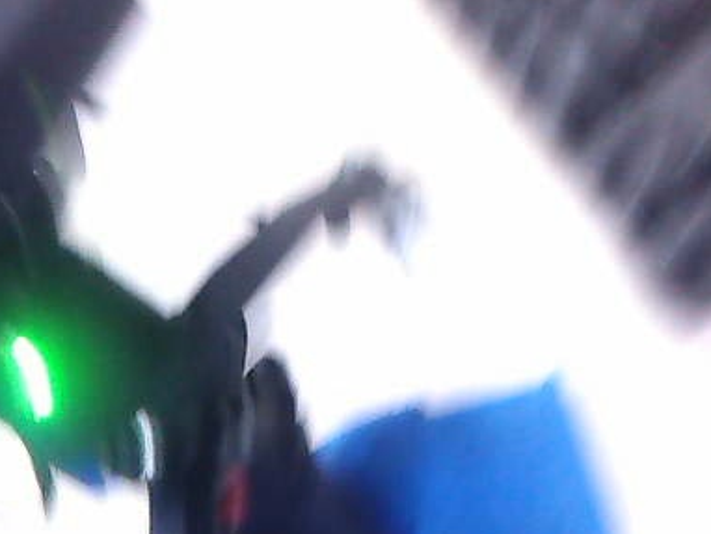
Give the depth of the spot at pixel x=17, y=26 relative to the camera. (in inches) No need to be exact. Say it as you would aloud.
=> seven inches
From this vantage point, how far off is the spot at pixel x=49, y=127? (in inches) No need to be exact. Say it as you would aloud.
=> eight inches
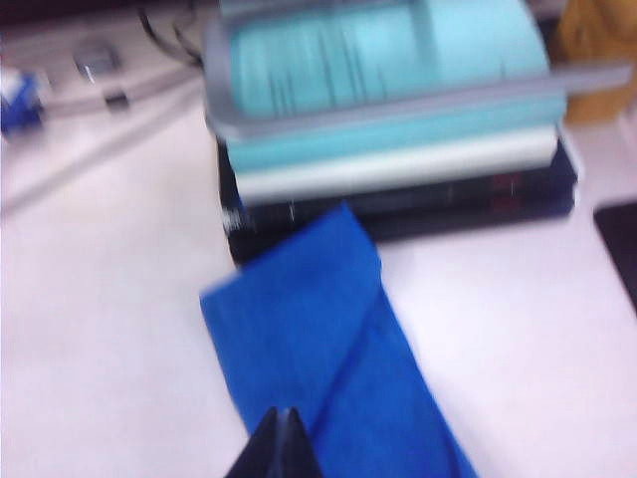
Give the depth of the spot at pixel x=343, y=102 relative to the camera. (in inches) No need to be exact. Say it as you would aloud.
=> fourteen inches
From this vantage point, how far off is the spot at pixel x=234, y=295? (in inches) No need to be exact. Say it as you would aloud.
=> fourteen inches
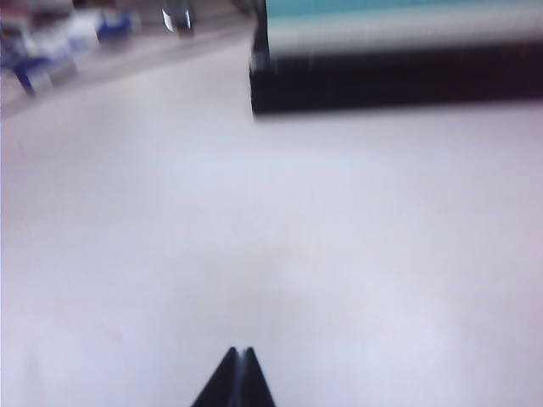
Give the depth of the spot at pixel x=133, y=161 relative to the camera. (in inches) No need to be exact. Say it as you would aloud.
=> thirteen inches
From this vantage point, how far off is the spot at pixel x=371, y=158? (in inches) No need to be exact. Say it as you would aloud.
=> twelve inches
